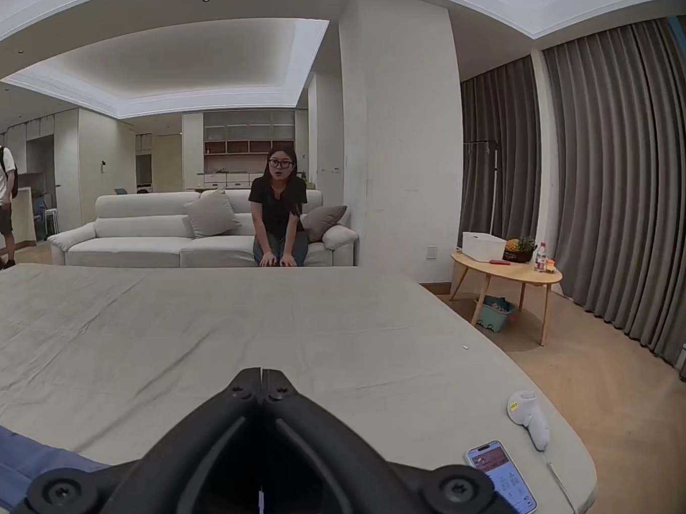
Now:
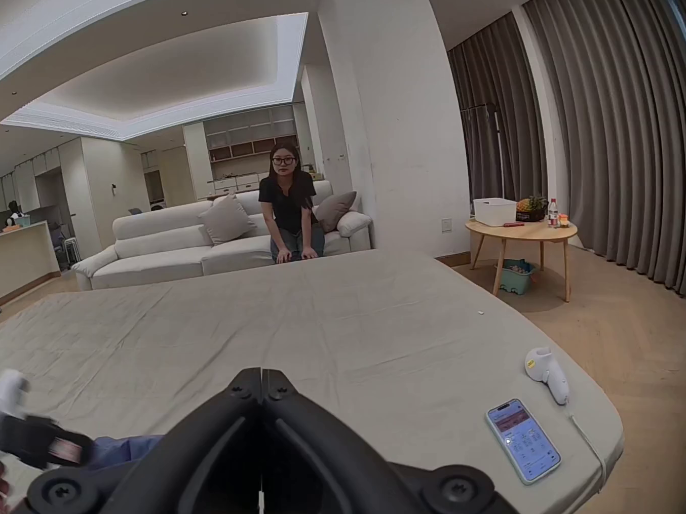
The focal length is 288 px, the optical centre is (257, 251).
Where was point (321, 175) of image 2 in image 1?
[313, 185]
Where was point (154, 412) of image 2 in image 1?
[112, 410]
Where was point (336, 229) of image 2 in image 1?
[321, 240]
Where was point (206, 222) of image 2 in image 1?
[190, 213]
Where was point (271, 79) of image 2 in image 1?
[279, 81]
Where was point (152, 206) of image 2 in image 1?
[139, 189]
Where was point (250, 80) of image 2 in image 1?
[257, 78]
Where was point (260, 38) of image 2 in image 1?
[275, 38]
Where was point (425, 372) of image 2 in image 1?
[406, 403]
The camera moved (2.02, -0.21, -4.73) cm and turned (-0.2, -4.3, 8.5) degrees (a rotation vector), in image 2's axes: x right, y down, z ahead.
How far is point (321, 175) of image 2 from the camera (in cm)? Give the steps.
Same point in image 1: (313, 185)
Lens distortion: small
Without the rotation = (313, 185) rotated by (0.2, 4.3, -8.5) degrees = (325, 174)
Shift in x = 325 - 321 = 4 px, too small to triangulate
Estimated depth ≈ 397.4 cm
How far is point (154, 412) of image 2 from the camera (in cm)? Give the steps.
Same point in image 1: (112, 410)
Lens distortion: too large to triangulate
Estimated depth ≈ 47.4 cm
